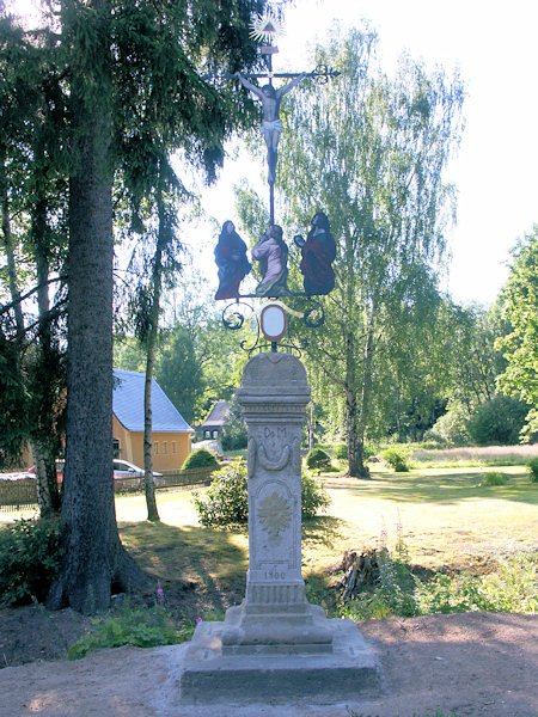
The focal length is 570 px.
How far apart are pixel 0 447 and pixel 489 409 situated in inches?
1488

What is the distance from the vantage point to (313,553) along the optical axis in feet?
32.3

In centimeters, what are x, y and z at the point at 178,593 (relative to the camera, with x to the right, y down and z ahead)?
(-128, 334, 814)

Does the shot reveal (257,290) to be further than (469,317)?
No

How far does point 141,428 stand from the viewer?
30.6 metres

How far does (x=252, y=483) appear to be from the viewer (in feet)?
15.6

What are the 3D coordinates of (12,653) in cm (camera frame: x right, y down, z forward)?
(-284, 327, 635)

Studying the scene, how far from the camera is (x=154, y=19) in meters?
7.36

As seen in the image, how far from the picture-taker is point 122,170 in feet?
26.2

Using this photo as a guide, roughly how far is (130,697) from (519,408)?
40.9m

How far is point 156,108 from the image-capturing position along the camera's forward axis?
301 inches

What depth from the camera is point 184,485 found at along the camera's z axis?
24.9 meters

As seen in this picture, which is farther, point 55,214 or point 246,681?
point 55,214

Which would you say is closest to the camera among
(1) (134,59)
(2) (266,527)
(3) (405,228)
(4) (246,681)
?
(4) (246,681)

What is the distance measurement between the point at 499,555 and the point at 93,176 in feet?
26.1

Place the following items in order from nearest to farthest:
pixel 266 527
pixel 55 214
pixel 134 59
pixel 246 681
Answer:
pixel 246 681
pixel 266 527
pixel 134 59
pixel 55 214

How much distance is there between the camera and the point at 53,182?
9.34 meters

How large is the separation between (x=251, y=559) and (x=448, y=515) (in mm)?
8766

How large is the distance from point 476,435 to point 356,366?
23.2 metres

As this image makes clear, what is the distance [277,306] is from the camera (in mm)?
5051

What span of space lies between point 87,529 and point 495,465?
81.4 ft

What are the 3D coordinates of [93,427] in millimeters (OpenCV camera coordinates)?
(-2405, 944, 7859)

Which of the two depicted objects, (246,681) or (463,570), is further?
(463,570)
